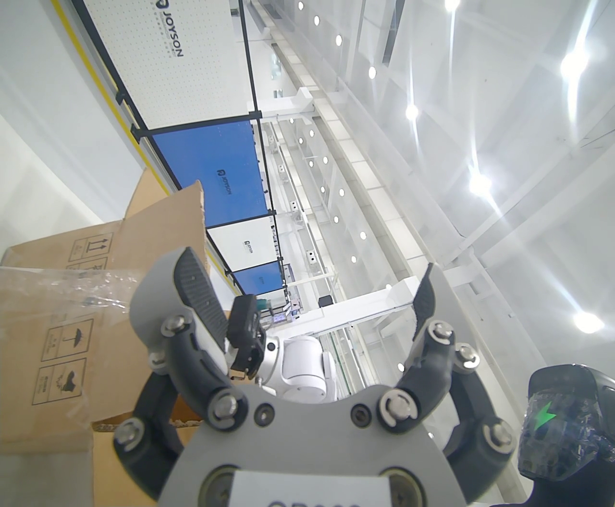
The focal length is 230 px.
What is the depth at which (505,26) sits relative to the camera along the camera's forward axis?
3.257m

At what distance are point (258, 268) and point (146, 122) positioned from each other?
305.5 cm

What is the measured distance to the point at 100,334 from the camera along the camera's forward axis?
206 mm

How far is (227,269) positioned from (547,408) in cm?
446.1

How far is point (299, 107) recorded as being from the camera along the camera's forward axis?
8829mm

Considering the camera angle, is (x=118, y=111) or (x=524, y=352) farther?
(x=524, y=352)

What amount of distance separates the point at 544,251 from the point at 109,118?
240.11 inches

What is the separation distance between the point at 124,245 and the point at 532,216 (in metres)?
5.489

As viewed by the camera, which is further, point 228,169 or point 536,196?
point 536,196

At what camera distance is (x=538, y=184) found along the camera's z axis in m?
3.667

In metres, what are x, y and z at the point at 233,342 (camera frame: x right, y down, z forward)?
(-0.100, 0.112, 0.285)

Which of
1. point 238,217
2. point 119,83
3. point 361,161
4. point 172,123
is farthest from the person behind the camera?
point 361,161

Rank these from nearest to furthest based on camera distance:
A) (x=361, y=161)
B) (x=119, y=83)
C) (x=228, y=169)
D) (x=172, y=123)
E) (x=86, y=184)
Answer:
1. (x=86, y=184)
2. (x=119, y=83)
3. (x=172, y=123)
4. (x=228, y=169)
5. (x=361, y=161)

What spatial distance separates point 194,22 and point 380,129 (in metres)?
6.613

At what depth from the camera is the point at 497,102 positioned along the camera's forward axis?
3.905 meters

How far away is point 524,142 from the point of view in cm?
369.9

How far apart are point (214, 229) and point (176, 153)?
126.0 centimetres

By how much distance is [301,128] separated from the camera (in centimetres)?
972.2

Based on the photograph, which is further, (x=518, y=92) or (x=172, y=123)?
(x=518, y=92)

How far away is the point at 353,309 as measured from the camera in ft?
20.686

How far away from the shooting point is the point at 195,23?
1537 millimetres

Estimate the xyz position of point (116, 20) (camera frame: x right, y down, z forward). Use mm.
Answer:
(-1364, -1603, 1380)

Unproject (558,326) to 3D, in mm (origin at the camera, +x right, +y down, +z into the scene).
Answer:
(4335, 1301, 3734)
